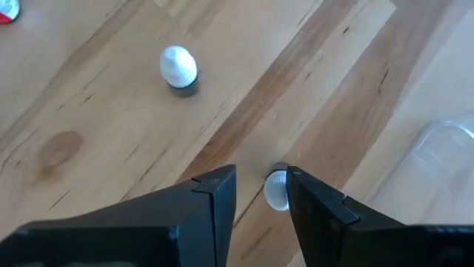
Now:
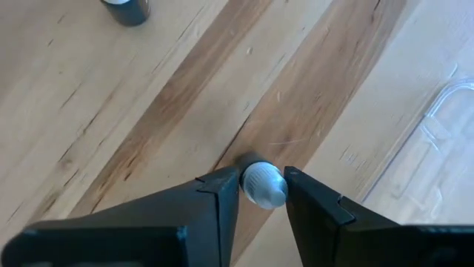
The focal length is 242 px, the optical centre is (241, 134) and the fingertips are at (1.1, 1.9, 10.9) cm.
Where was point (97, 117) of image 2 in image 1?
[152, 168]
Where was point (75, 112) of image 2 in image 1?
[135, 165]
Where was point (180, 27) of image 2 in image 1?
[221, 98]
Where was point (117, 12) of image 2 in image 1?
[177, 91]
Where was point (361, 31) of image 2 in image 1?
[369, 101]
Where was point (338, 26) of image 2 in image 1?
[350, 97]
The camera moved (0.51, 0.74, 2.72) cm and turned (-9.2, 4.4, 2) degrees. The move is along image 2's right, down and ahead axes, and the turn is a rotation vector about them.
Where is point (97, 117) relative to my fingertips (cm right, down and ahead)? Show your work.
Match in image 1: (152, 168)
Lens distortion: small
With the camera's turn undone = (152, 168) rotated by (9.2, -4.4, -2) degrees = (132, 133)
Disparity in x = 132 - 97 = 35 px
Pixels from centre = 132 - 241 = -109 px
Depth = (focal length · move right - pixels from centre · move ahead) / disparity = (242 · 0.51 - (-109) · 2.72) / 35 = (123.42 - (-296.48)) / 35 = 419.9 / 35 = 12.0 cm
Right of the camera = (x - centre x) · depth / focal length = (97 - 241) · 12.0 / 242 = -7.1 cm
Down from the camera = (y - centre y) · depth / focal length = (117 - 134) · 12.0 / 242 = -0.8 cm
From the fingertips = (right, down, depth) - fingertips = (-7.1, -0.8, 12.0) - (1.1, 1.9, 10.9) = (-8.2, -2.7, 1.1) cm
Between the fingers? no
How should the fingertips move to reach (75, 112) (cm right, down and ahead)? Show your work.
Match in image 1: (135, 165)
Lens distortion: small
With the camera's turn undone = (135, 165) rotated by (9.2, -4.4, -2) degrees = (114, 130)
Disparity in x = 114 - 75 = 39 px
Pixels from centre = 114 - 241 = -127 px
Depth = (focal length · move right - pixels from centre · move ahead) / disparity = (242 · 0.51 - (-127) · 2.72) / 39 = (123.42 - (-345.44)) / 39 = 468.86 / 39 = 12.0 cm
Right of the camera = (x - centre x) · depth / focal length = (75 - 241) · 12.0 / 242 = -8.2 cm
Down from the camera = (y - centre y) · depth / focal length = (112 - 134) · 12.0 / 242 = -1.1 cm
From the fingertips = (right, down, depth) - fingertips = (-8.2, -1.1, 12.0) - (1.1, 1.9, 10.9) = (-9.3, -3.0, 1.1) cm
Between the fingers? no
